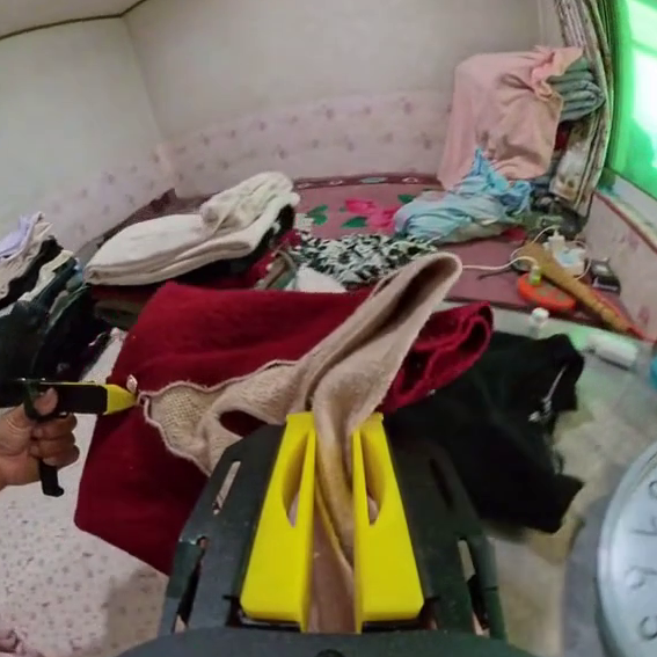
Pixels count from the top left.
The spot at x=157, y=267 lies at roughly 43.9 cm from the camera.
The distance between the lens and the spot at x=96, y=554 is 34.3 cm.
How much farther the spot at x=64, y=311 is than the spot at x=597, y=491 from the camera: 36.7 cm.
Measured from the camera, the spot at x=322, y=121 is 213.4 cm away.
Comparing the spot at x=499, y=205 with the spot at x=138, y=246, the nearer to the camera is the spot at x=138, y=246.
